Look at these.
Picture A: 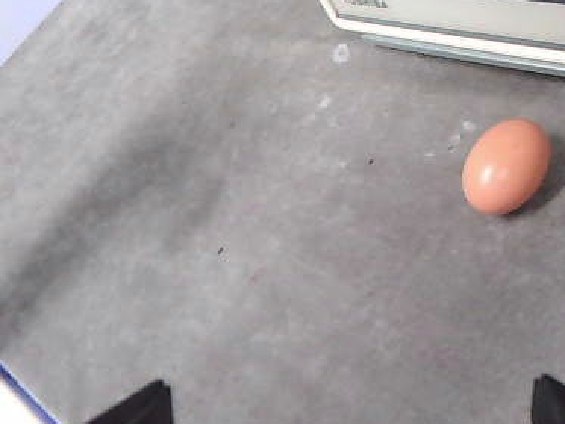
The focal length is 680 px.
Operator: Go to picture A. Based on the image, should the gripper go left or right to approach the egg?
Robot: right
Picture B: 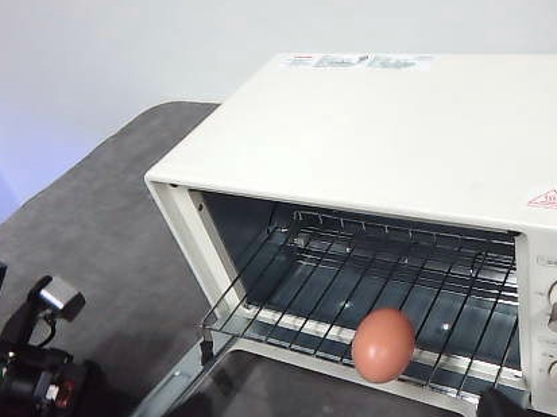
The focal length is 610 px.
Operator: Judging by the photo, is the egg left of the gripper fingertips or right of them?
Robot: right
